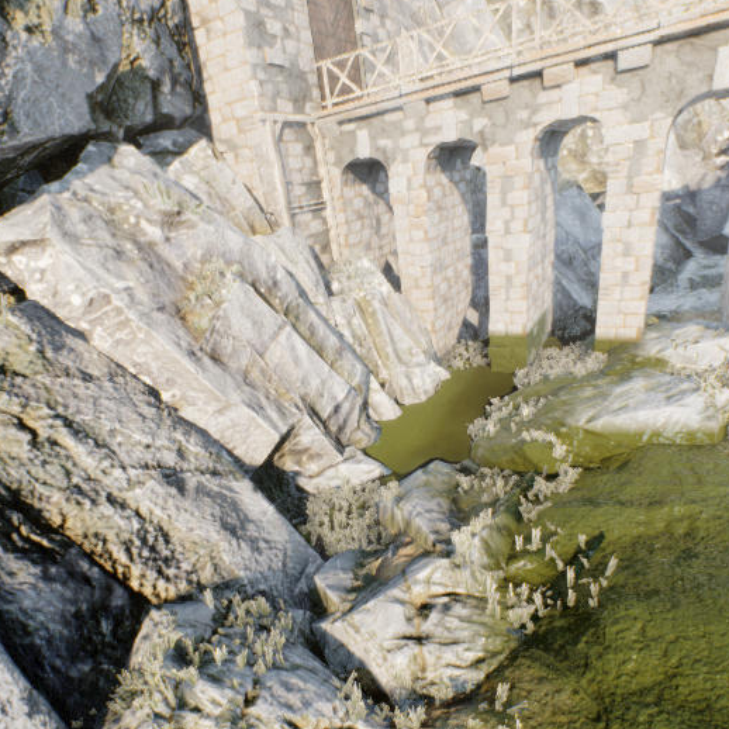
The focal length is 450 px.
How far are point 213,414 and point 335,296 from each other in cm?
696

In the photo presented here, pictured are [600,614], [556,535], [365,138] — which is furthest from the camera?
[365,138]

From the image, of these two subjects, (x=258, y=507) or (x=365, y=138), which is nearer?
(x=258, y=507)

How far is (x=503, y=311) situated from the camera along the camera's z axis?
13.9 m

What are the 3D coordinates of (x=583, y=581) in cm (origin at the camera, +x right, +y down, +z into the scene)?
(312, 310, 619)

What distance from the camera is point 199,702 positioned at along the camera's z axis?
459 cm

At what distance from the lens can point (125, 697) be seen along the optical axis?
4573 mm

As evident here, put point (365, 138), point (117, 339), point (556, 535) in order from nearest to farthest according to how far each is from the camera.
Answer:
1. point (556, 535)
2. point (117, 339)
3. point (365, 138)

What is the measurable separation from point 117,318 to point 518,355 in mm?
11063

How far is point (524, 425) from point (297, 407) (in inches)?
200

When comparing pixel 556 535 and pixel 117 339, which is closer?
pixel 556 535

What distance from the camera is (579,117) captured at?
11.4 m

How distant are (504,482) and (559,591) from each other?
113 inches

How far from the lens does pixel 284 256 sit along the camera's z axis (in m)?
12.3

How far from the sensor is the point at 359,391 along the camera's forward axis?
1197cm

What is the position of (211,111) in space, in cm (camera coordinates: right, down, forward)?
(-447, -736, 1378)

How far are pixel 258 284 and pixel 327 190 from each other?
6.28m

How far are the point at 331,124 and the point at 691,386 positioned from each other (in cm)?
1212

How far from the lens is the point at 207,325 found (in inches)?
355

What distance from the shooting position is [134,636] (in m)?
5.67

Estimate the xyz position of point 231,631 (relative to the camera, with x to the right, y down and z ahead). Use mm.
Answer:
(-1801, 3621, 5870)

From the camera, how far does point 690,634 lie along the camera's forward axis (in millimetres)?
4888
